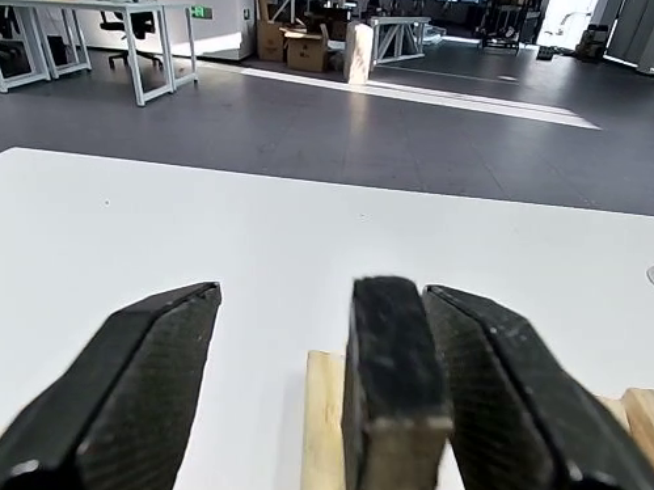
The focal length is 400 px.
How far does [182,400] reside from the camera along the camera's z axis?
7.6cm

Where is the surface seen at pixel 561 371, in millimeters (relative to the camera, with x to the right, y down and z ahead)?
(36, 20, 60)

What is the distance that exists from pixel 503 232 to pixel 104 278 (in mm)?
341

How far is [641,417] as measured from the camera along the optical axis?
180 mm

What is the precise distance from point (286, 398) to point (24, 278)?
207 millimetres

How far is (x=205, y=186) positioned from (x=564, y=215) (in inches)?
14.81

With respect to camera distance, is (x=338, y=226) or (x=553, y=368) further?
(x=338, y=226)

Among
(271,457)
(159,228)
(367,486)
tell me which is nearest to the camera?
(367,486)

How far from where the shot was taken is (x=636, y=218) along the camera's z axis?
423 millimetres

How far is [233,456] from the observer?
173mm

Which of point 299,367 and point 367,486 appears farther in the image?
point 299,367

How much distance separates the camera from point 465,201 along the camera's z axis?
43.2 cm

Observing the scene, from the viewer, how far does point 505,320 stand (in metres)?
0.070

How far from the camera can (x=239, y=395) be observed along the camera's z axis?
7.96 inches

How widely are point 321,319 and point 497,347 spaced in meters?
0.201

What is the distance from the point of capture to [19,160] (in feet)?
1.457

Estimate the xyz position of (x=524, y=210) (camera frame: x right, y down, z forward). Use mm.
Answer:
(210, -36, 423)

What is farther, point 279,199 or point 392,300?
point 279,199

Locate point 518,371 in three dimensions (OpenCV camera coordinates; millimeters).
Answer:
(29, 19, 59)

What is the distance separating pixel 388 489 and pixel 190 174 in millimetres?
431

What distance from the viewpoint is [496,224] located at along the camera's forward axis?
0.389m

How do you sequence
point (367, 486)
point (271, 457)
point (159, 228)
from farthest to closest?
point (159, 228) > point (271, 457) > point (367, 486)

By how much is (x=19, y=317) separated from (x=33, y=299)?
0.71 inches
